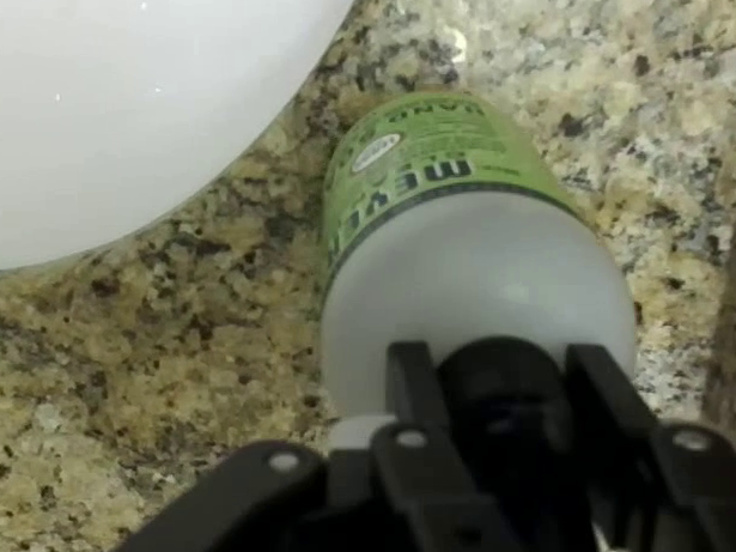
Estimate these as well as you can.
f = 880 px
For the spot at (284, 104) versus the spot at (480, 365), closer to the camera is the spot at (480, 365).
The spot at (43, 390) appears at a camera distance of 31.6 cm.
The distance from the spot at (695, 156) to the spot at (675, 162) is 0.7 cm.
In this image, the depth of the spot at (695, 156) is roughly 29.7 cm.
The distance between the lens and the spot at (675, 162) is 29.7 cm.
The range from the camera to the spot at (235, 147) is 29.4 cm.
